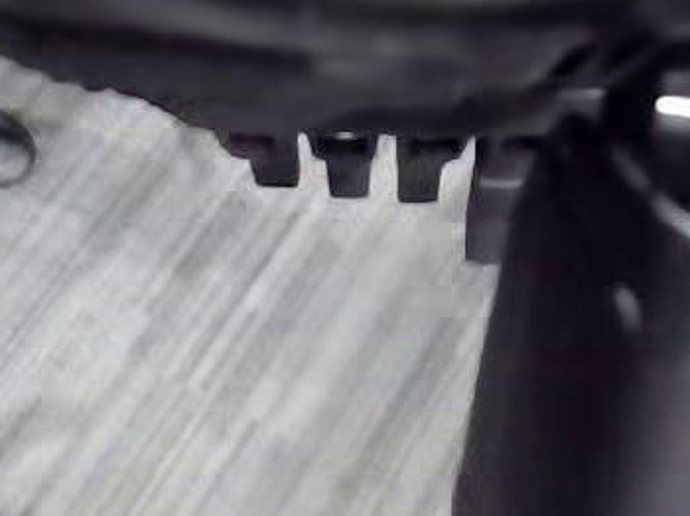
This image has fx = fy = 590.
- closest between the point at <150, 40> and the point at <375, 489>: the point at <150, 40>
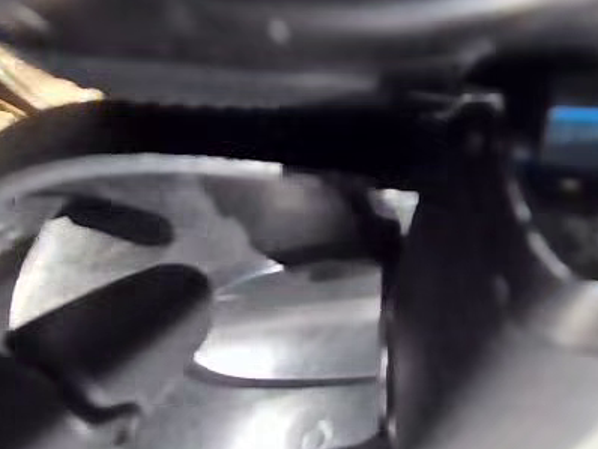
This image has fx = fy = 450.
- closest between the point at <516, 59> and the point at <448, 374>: the point at <516, 59>
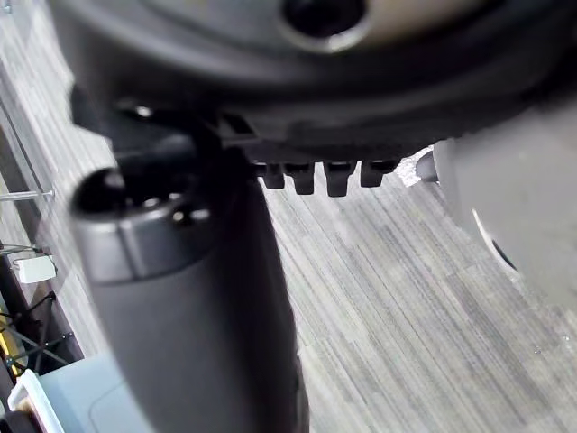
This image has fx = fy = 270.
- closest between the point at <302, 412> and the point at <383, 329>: the point at <302, 412>
